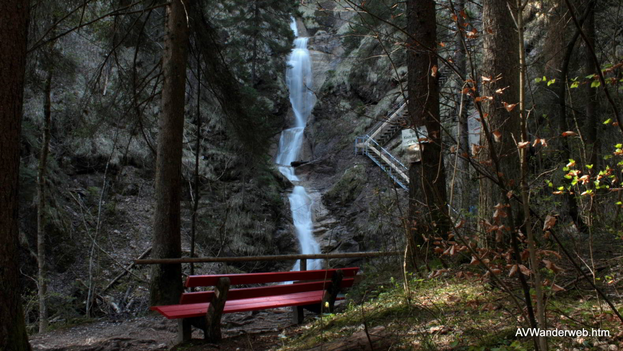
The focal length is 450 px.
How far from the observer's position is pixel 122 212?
12.2 metres

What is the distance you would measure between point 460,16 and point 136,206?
11878 mm

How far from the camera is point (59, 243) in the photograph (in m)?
10.1

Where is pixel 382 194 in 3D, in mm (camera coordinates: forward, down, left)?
(12578, 532, -1989)

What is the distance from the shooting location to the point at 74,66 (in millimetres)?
8359

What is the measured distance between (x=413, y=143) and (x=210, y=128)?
46.2ft

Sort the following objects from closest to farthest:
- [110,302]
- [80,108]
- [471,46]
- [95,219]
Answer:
[471,46] < [80,108] < [110,302] < [95,219]

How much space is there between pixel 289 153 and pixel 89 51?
11573mm

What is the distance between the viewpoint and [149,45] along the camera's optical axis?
7.78 metres

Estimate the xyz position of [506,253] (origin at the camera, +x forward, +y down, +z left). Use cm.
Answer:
(262, 45, -114)

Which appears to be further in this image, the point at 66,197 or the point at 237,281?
the point at 66,197

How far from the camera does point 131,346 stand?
197 inches

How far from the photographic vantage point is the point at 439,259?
482 cm

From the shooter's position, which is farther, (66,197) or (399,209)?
(66,197)

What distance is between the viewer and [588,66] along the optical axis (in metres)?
7.69

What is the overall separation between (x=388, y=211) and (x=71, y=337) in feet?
14.0

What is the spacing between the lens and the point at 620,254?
13.4 ft

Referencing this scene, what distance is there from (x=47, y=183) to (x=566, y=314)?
35.6ft

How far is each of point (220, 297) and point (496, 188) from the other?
2.96 m

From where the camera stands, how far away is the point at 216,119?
55.0 ft

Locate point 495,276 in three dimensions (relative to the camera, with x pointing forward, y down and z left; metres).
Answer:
(2.17, 0.49, -0.89)

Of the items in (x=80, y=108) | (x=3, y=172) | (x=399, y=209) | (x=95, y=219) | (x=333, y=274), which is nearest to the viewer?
(x=3, y=172)

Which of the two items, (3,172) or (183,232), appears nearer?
(3,172)
